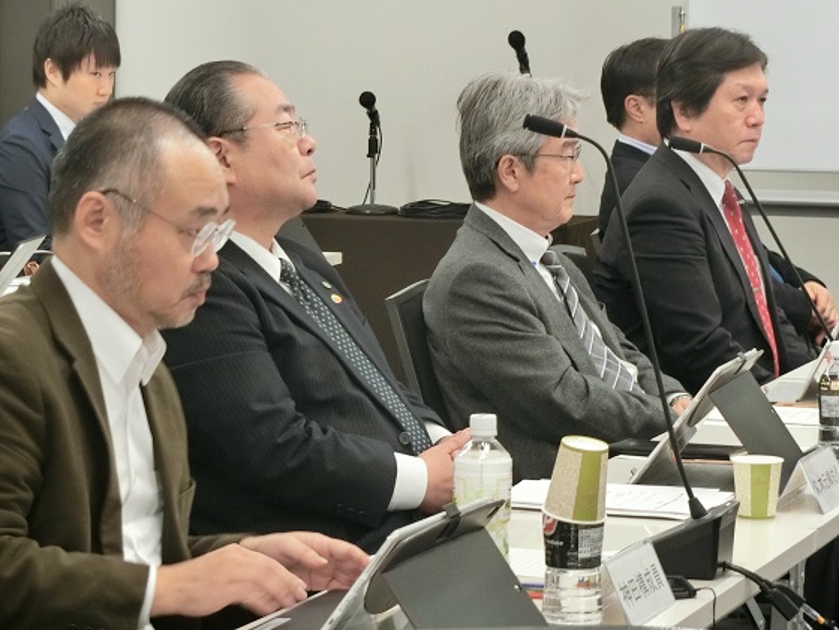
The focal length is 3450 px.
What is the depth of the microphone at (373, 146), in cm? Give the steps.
Opposite edges: (372, 92), (358, 215)
Physical size parallel to the image plane ≈ 34.8 cm
Size in pixels = √((372 − 358)² + (215 − 92)²) = 124 px
Depth = focal length × physical size ÷ size in pixels = 3450 × 34.8 ÷ 124 = 968.2 cm
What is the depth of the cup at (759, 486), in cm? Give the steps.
Opposite edges: (756, 454), (756, 519)
Physical size parallel to the image plane ≈ 8.5 cm
Size in pixels = 519 − 454 = 65 px
Depth = focal length × physical size ÷ size in pixels = 3450 × 8.5 ÷ 65 = 451.2 cm
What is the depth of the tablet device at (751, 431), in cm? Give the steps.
Opposite edges: (720, 386), (786, 485)
Physical size parallel to the image plane ≈ 16.7 cm
Size in pixels = √((786 − 720)² + (485 − 386)²) = 119 px
Depth = focal length × physical size ÷ size in pixels = 3450 × 16.7 ÷ 119 = 484.2 cm
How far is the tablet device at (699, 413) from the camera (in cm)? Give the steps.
Opposite edges: (748, 352), (648, 482)
Physical size parallel to the image plane ≈ 23.7 cm
Size in pixels = √((748 − 648)² + (482 − 352)²) = 164 px
Depth = focal length × physical size ÷ size in pixels = 3450 × 23.7 ÷ 164 = 498.6 cm
